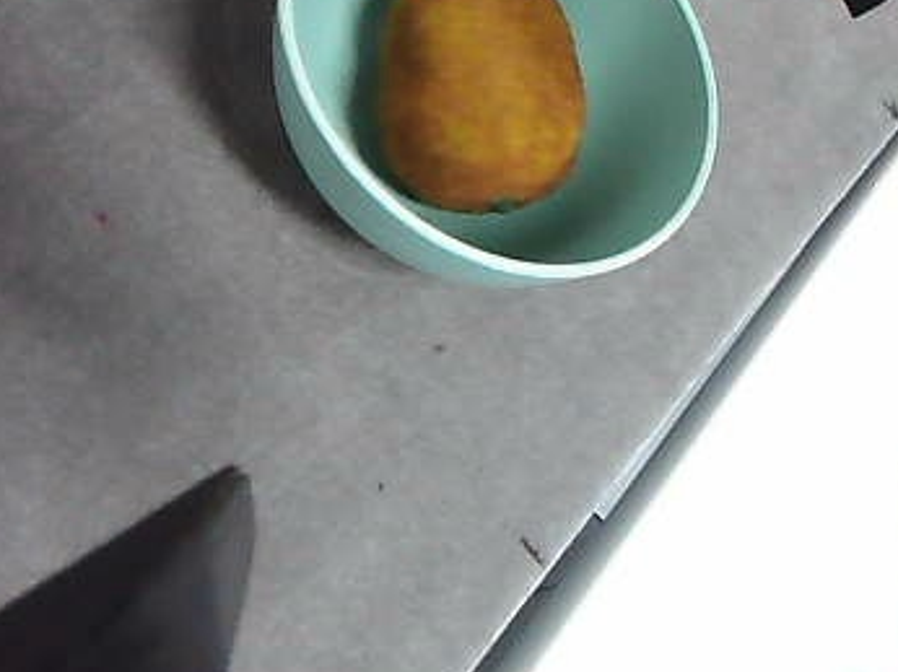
hmm, the yellowish fruit at (481, 84)... left of my hand or right?
=> Left.
How far in the gripper's pointing direction does the yellowish fruit at (481, 84) lie beyond the fingertips?
=> 19.4 cm.
How far across, left or right, is the bowl at (336, 146) from the jaws?
=> Left 5.8 cm.
